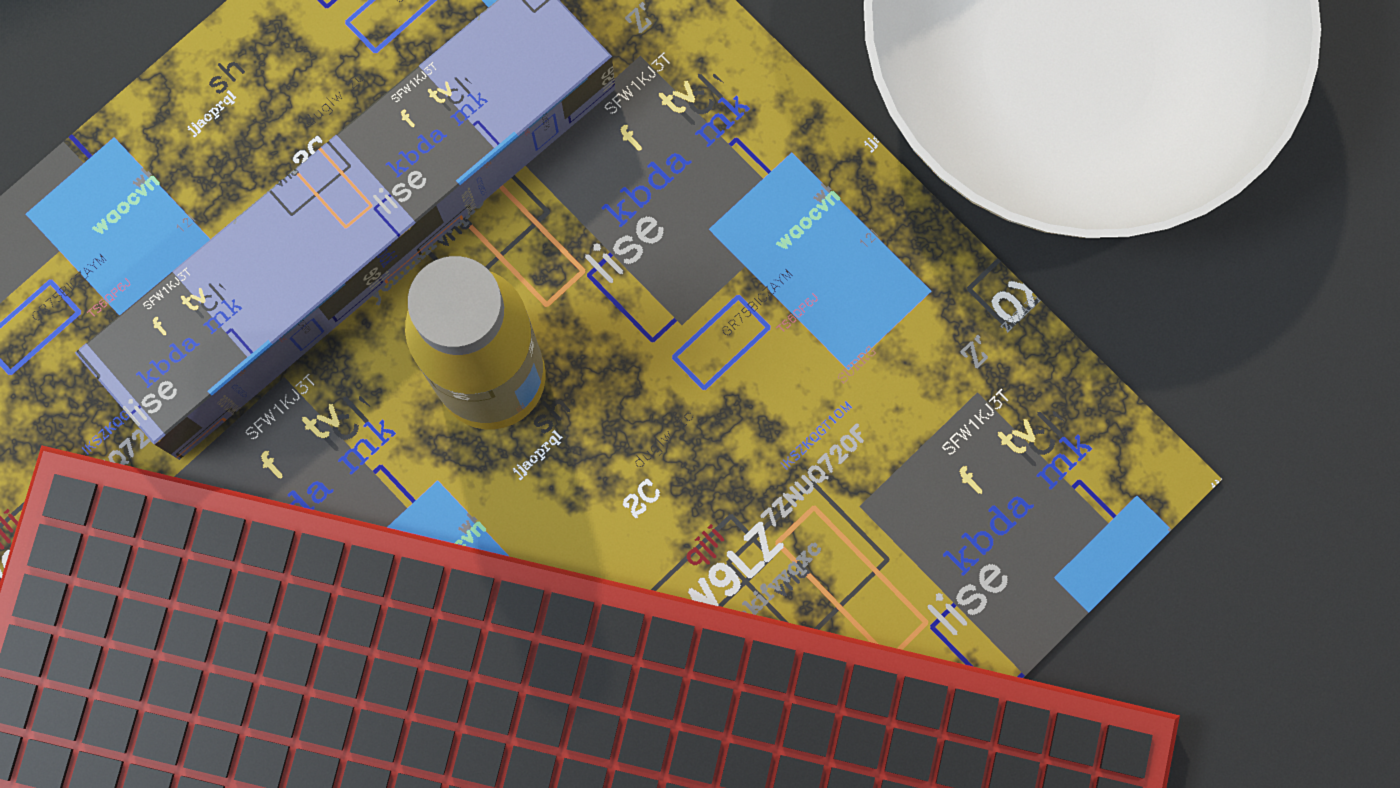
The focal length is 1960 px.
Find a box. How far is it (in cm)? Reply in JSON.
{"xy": [348, 220], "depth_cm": 72.3}
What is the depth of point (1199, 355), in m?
0.758
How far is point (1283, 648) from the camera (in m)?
0.737
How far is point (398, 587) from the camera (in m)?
0.718
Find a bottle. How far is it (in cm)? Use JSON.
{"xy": [474, 343], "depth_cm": 63.1}
